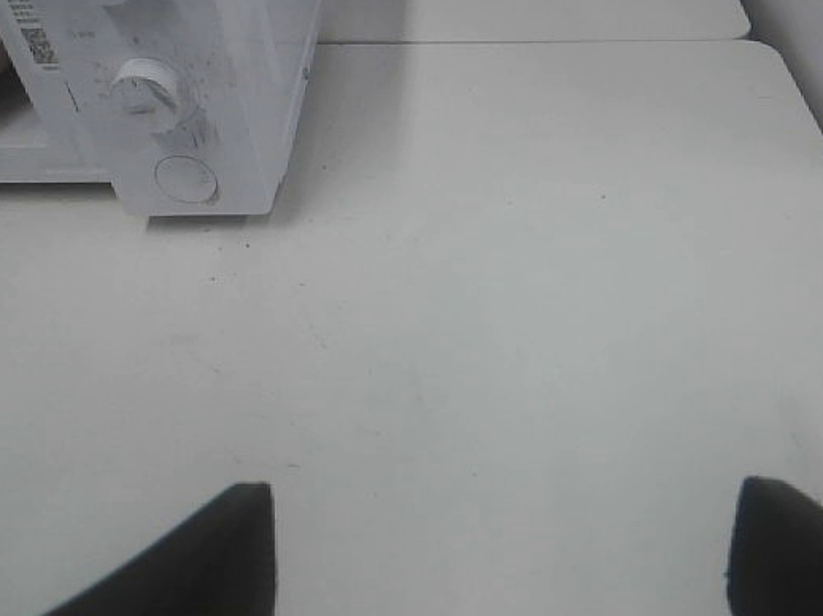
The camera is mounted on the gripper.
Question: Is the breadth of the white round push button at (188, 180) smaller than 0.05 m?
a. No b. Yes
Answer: b. Yes

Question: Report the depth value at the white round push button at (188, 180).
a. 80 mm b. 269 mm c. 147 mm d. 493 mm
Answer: d. 493 mm

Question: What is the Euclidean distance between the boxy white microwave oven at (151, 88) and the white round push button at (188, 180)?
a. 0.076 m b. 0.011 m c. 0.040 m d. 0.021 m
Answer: a. 0.076 m

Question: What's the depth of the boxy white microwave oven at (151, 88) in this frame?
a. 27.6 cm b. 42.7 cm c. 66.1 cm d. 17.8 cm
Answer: b. 42.7 cm

